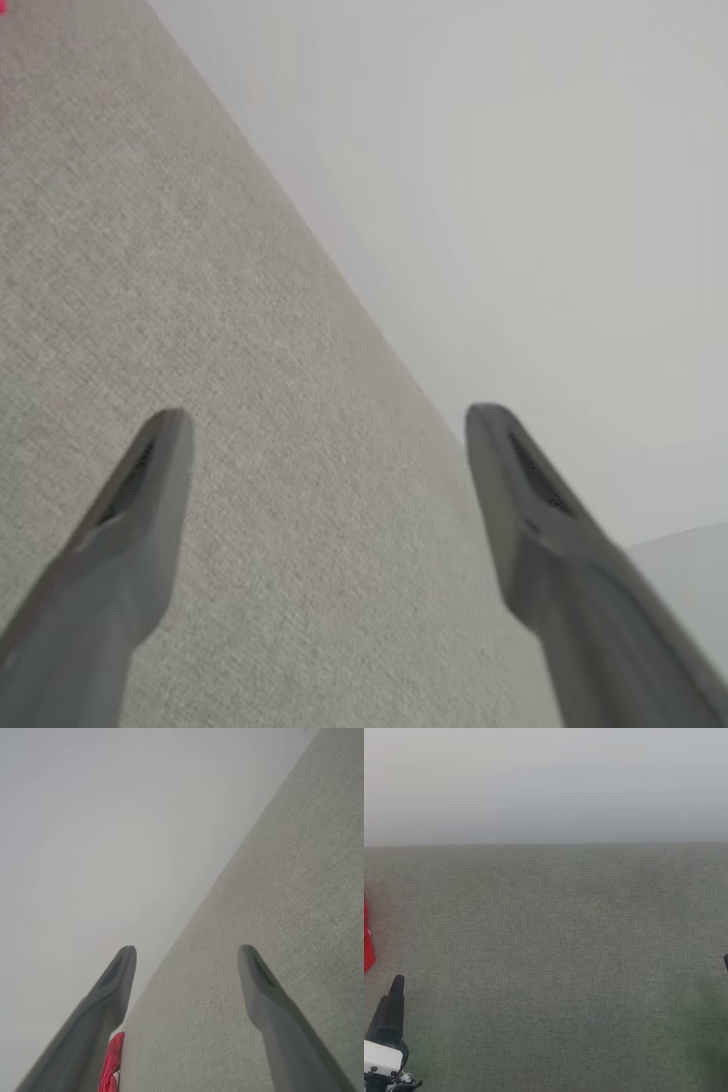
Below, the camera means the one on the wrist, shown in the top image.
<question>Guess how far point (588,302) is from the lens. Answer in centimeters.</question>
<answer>63.3 cm.</answer>
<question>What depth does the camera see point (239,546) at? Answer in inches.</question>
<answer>9.3 in.</answer>
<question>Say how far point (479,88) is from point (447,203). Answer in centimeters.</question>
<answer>9.8 cm.</answer>
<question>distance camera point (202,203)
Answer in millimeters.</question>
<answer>299 mm.</answer>
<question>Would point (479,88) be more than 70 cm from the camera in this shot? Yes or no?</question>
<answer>No.</answer>
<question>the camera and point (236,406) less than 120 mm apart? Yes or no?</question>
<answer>No.</answer>
